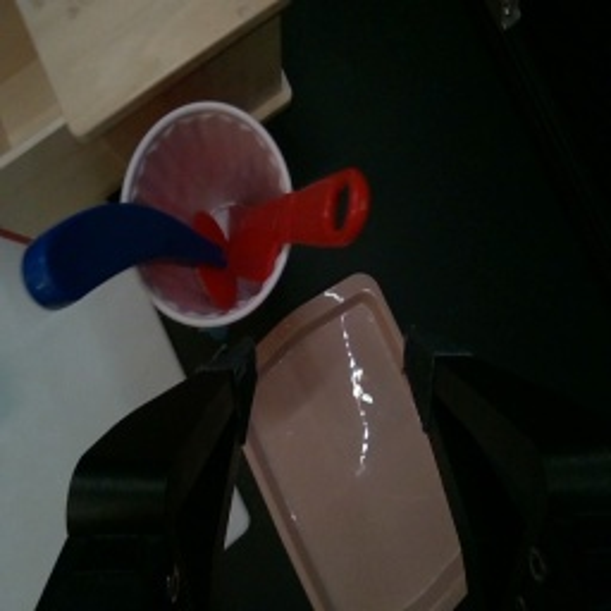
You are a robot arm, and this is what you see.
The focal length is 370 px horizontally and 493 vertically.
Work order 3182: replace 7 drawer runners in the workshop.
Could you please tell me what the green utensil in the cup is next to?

There is no green utensil in the cup, as the ones there are blue and red.

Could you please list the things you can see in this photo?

I can see a pale cup holding a blue utensil and a red one, a pinkish tray, a white flat item, some light wooden furniture and the black gripper.

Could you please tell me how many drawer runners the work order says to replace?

7 drawer runners.

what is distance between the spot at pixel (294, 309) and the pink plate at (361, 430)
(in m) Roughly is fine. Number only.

0.10

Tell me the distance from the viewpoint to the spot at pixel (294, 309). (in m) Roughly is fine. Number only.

0.32

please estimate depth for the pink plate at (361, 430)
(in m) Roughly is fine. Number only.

0.32

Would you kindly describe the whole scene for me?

The view is a dimly lit dark surface, with a black gripper reaching in from the bottom around a shiny, shallow tray. Beyond it stands a round cup with colourful handled items inside. Light wooden furniture and a flat white item are on the left side.

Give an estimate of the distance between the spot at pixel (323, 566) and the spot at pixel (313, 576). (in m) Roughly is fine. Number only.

0.01

